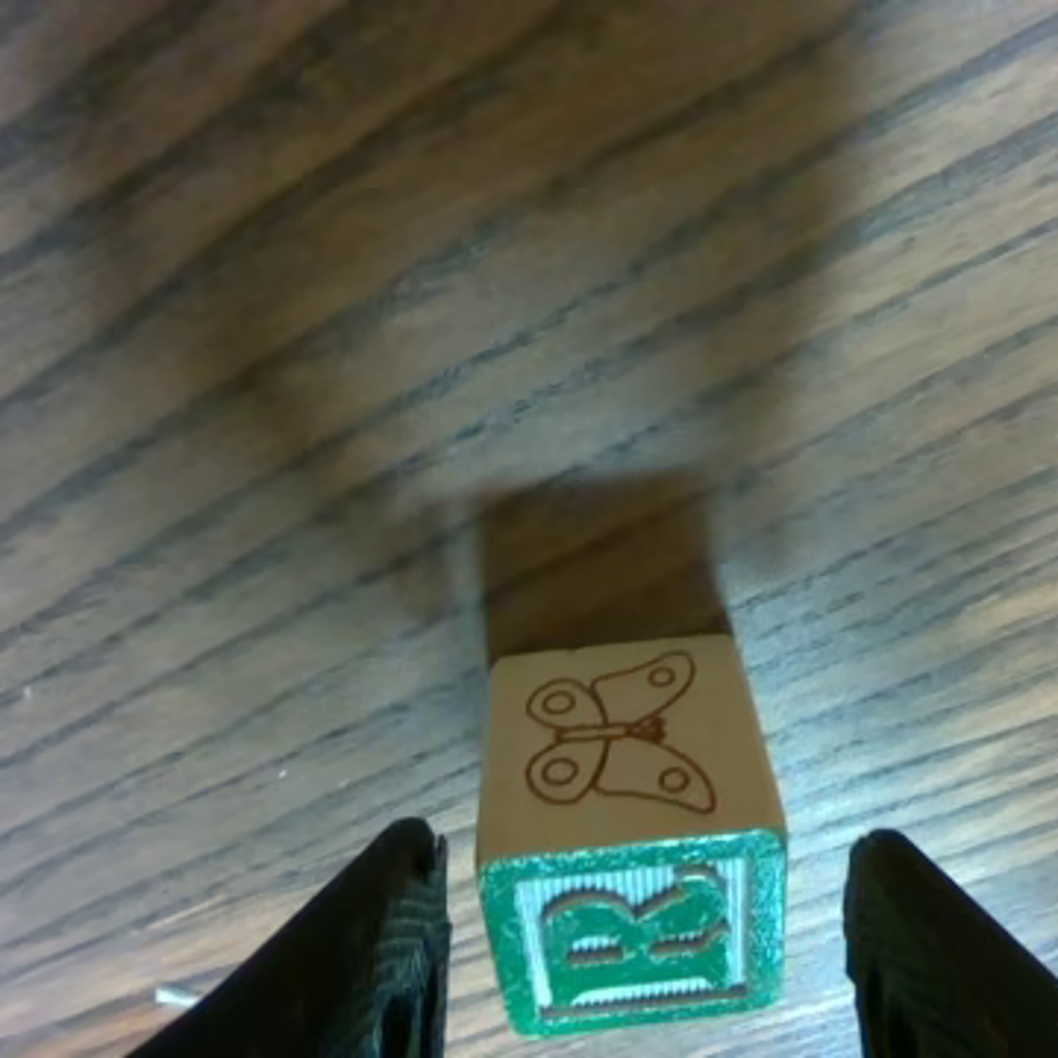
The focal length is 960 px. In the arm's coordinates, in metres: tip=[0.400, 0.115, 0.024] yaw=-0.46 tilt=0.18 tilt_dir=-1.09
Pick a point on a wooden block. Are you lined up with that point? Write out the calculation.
Wooden block: at (630, 824)
Spot straight below the gripper: (668, 874)
Gap right in the image: about -0.004 m
Gap up in the image: about 0.007 m
Image right, in the arm's axes = (cos(yaw), sin(yaw)) = (cos(-0.46), sin(-0.46)) = (0.896, -0.444)
Image up, in the arm's axes = (-sin(yaw), cos(yaw)) = (0.444, 0.896)
Move = gap right * image right + gap up * image up = -0.004 * (0.896, -0.444) + 0.007 * (0.444, 0.896) = (0.000, 0.008) m
Goal = tip + move = (0.400, 0.115) + (0.000, 0.008) = (0.400, 0.123) m
Distance to move = sqrt(0.000^2 + 0.008^2) = 0.008 m
Lined up (within 0.02 m)? 0.008 < 0.02, so yes
